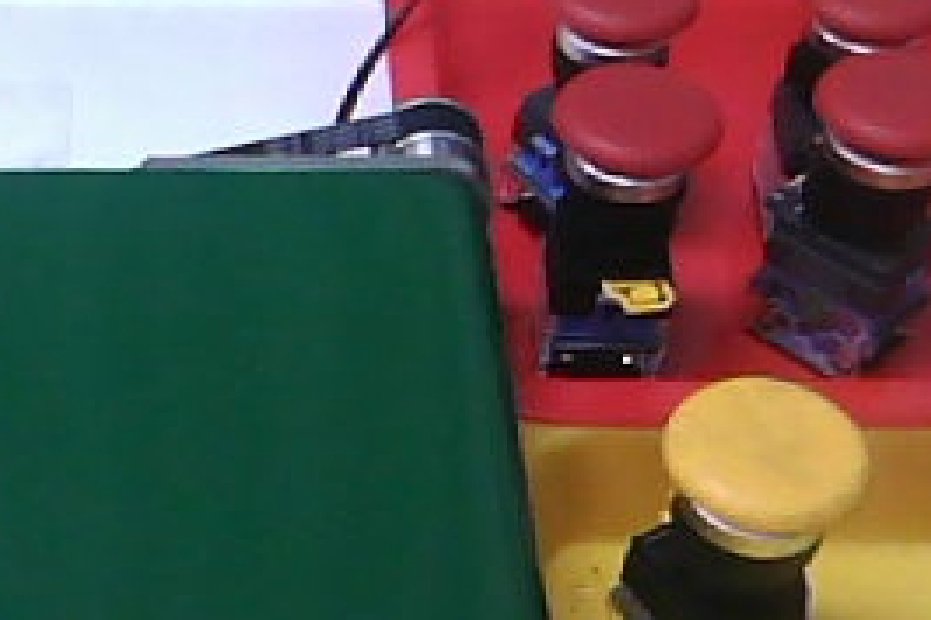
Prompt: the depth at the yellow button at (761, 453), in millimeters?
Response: 323 millimeters

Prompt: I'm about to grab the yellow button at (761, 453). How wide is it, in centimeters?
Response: 3.7 centimeters

